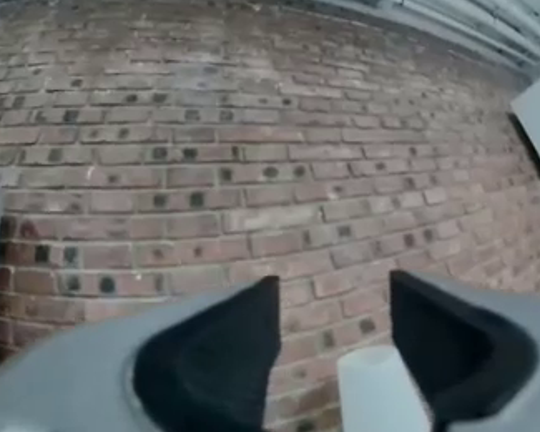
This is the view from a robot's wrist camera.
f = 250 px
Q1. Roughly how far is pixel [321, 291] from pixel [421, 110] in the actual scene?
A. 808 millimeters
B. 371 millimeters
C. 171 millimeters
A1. A

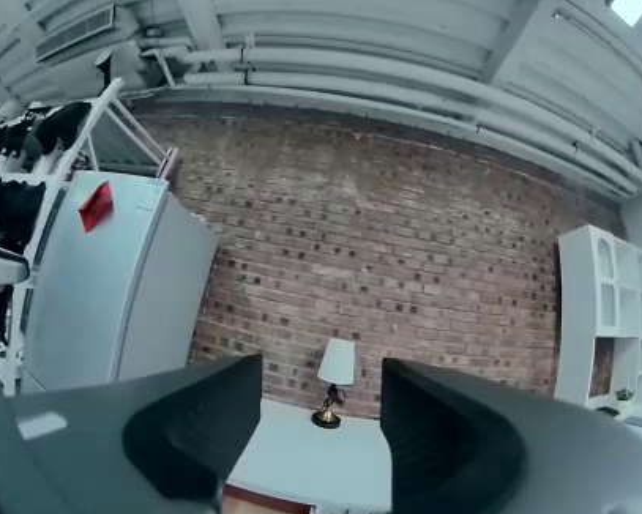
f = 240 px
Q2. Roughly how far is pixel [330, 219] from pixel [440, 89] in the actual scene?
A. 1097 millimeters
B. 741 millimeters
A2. A

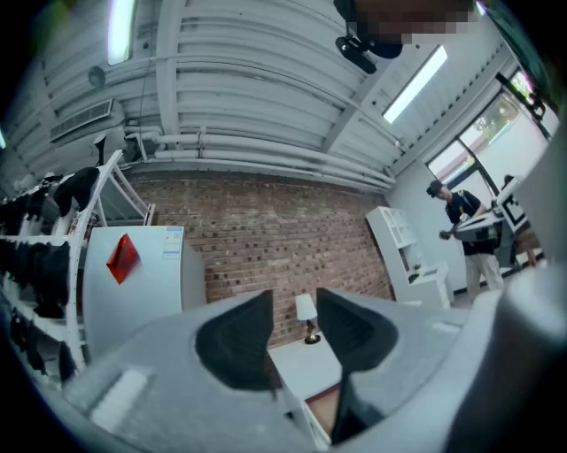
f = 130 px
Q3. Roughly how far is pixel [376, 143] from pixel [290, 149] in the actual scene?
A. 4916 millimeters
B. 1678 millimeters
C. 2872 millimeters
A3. B

